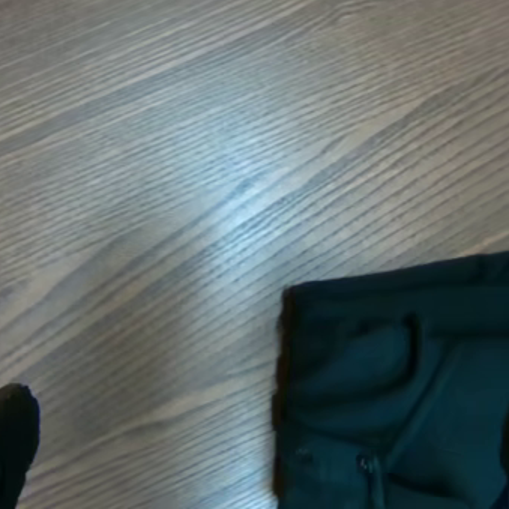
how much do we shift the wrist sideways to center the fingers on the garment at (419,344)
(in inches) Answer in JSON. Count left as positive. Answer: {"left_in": -4.0}
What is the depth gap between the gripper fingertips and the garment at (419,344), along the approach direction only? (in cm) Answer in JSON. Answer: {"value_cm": 20.3}
